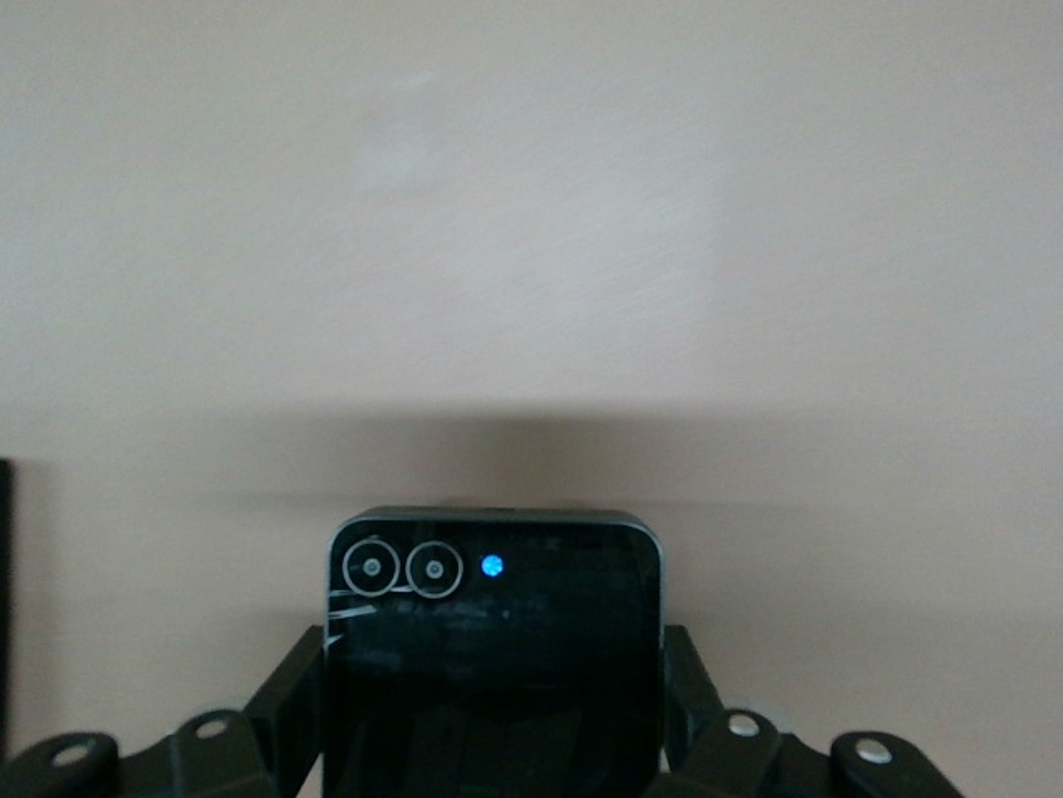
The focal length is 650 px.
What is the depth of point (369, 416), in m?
0.187
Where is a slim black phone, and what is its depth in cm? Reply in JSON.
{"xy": [492, 635], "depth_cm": 13.2}
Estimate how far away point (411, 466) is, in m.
0.188
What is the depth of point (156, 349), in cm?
18.6
